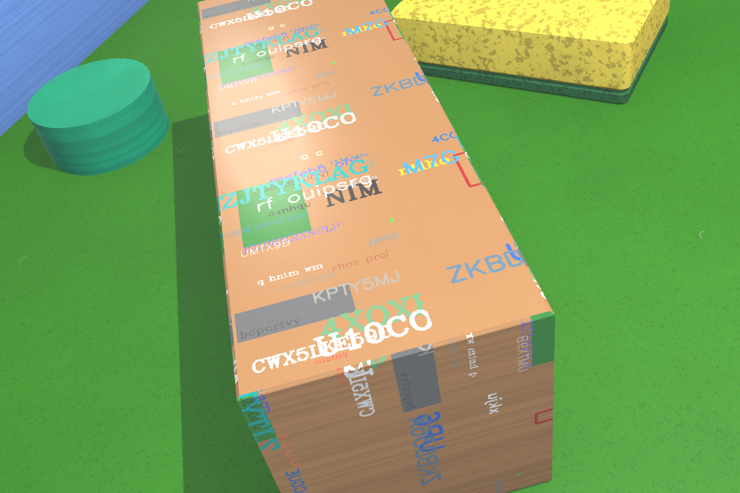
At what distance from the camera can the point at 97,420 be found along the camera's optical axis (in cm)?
24.6

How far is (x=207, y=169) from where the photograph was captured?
33.9 centimetres

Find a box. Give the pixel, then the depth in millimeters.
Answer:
[366, 263], 177 millimeters

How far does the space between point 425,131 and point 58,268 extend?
0.574 ft

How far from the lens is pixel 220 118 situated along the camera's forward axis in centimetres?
23.4

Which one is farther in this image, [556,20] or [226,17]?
[556,20]

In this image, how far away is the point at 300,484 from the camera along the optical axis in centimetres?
18.1

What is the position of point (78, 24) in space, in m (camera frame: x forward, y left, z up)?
(0.429, 0.167, 0.127)

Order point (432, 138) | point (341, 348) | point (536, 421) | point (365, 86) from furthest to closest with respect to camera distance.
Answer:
point (365, 86) → point (432, 138) → point (536, 421) → point (341, 348)

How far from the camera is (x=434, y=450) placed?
18.3 cm

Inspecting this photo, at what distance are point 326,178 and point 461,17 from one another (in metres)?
0.167

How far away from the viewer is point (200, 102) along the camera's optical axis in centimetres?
38.2

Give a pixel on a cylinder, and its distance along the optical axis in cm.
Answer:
[99,116], 33.4 cm

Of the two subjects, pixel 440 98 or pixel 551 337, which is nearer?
pixel 551 337

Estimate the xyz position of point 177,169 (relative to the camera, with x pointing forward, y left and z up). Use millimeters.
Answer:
(342, 88, 35)

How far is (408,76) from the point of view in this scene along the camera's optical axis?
0.769 ft

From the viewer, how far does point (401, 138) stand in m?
0.211

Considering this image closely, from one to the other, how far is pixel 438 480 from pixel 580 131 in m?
0.179

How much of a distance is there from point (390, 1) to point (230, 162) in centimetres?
24.9
